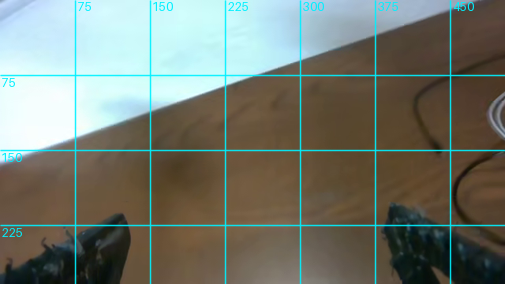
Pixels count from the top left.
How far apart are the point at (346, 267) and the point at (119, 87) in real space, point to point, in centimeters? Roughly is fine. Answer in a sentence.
The distance separating the point at (346, 267) and the point at (119, 87) is roughly 61 centimeters.
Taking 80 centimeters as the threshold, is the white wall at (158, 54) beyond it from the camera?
no
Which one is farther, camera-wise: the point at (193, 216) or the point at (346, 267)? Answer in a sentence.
Depth comparison of the point at (193, 216) and the point at (346, 267): the farther is the point at (193, 216).
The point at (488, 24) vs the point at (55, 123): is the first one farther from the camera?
no
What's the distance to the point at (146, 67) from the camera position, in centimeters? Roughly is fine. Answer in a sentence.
The point at (146, 67) lies at roughly 55 centimeters from the camera.
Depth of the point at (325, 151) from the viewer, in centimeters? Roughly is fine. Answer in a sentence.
The point at (325, 151) has a depth from the camera of 51 centimeters.
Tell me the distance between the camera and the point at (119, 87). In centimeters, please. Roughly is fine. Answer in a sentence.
The z-distance from the camera to the point at (119, 87) is 61 centimeters.
